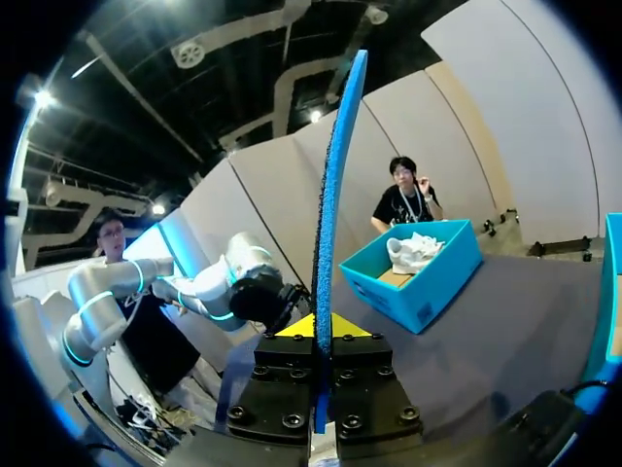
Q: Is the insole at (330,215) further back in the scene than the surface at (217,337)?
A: nope
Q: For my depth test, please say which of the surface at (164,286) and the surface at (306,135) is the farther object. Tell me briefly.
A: The surface at (306,135).
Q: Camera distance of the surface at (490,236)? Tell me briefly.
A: Around 1.67 m.
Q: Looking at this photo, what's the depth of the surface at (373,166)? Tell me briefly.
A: I'd estimate 1.87 m.
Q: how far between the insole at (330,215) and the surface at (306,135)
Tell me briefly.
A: About 2.04 m, straight-line.
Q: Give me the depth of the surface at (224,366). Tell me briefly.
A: Depth: 1.85 m.
